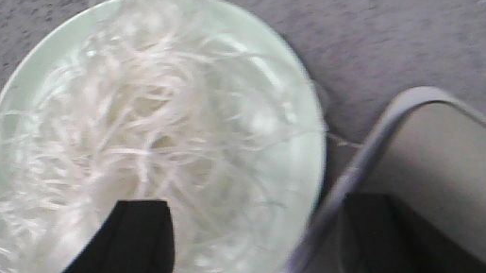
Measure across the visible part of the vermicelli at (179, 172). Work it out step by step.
Physical size ≈ 14.9 cm
Edges: (23, 108), (273, 211)
Size in pixels = √((273 - 23)² + (211 - 108)²) = 270 px
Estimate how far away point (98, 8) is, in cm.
26.4
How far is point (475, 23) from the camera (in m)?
0.285
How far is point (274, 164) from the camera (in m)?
0.253
